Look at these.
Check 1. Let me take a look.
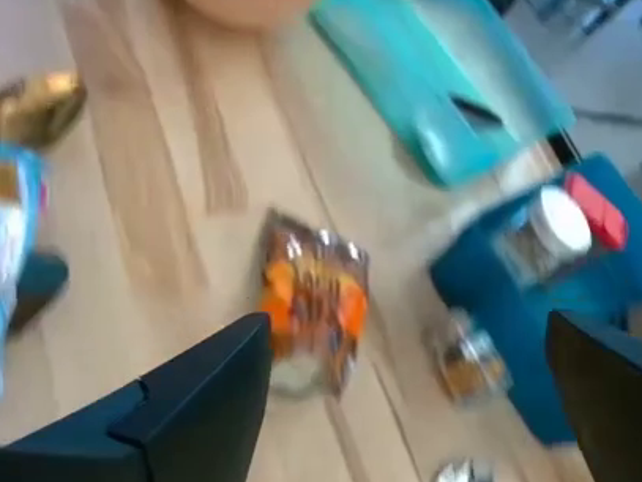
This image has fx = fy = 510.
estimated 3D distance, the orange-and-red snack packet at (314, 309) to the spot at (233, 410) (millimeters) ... 222
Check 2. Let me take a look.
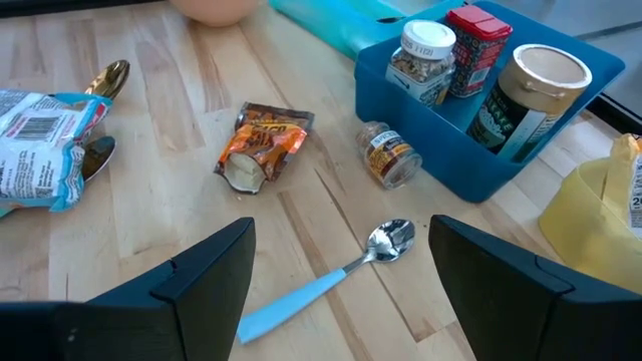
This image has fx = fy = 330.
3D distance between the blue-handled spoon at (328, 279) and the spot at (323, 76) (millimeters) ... 260
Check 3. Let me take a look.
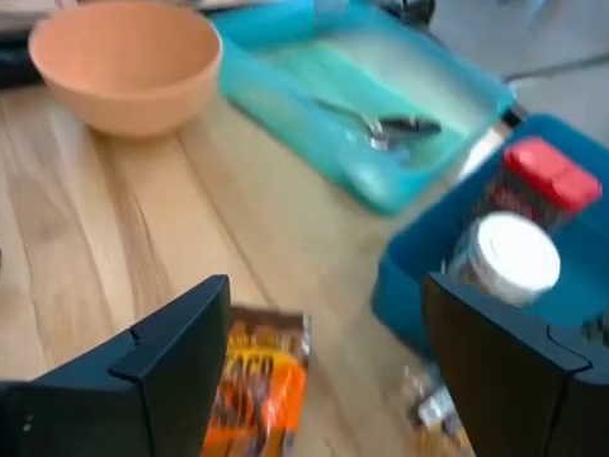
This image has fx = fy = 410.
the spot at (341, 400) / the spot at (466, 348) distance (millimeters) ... 199
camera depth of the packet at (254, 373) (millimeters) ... 251
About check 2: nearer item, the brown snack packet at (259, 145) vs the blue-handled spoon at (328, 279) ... blue-handled spoon
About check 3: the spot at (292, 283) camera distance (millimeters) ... 310
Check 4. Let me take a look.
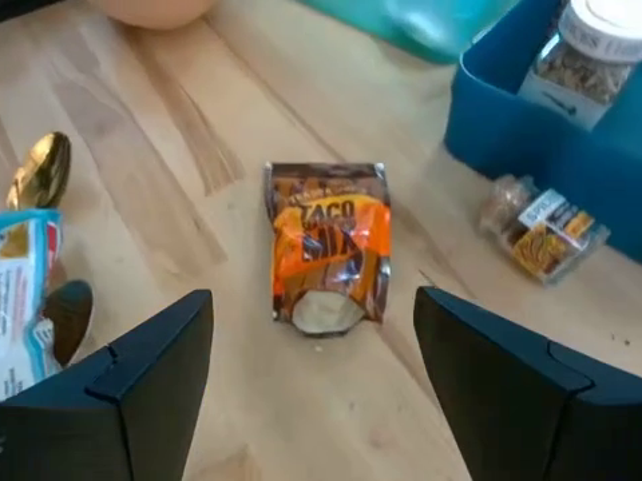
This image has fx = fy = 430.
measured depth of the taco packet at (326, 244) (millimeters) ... 240
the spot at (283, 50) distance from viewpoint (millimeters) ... 357
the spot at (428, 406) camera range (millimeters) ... 222
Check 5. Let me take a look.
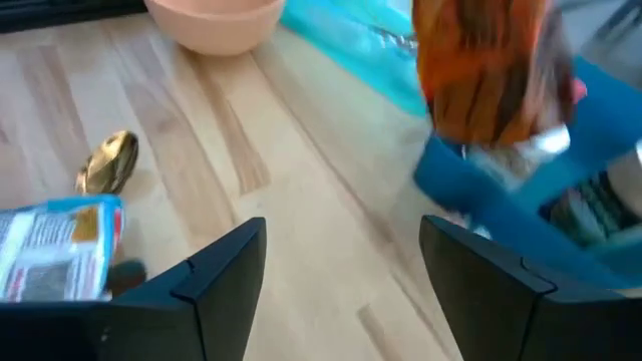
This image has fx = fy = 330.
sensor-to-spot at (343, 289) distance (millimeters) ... 255
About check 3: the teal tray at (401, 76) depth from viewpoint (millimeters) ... 478
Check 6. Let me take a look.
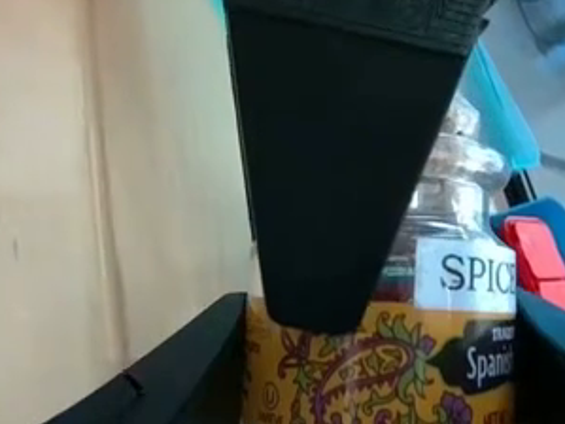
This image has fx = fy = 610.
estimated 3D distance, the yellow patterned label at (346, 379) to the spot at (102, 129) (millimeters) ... 252
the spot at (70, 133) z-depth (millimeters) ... 293
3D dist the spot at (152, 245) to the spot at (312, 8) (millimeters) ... 236
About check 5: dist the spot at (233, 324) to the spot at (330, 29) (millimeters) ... 372
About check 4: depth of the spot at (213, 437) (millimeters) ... 208
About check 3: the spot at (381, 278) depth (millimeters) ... 271
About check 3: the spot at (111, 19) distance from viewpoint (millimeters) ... 366
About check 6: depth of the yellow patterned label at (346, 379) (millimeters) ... 78
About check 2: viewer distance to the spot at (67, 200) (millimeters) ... 250
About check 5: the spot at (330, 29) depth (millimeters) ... 382
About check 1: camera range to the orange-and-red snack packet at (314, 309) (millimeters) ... 306
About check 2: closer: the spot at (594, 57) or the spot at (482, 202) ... spot at (482, 202)
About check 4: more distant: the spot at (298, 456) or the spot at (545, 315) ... spot at (545, 315)
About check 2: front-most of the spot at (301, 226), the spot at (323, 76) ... spot at (301, 226)
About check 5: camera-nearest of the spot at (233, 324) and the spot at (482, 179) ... spot at (233, 324)
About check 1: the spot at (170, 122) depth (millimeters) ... 355
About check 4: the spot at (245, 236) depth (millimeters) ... 266
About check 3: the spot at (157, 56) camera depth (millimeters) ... 390
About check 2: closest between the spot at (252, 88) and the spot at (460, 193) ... spot at (460, 193)
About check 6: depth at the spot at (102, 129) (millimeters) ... 304
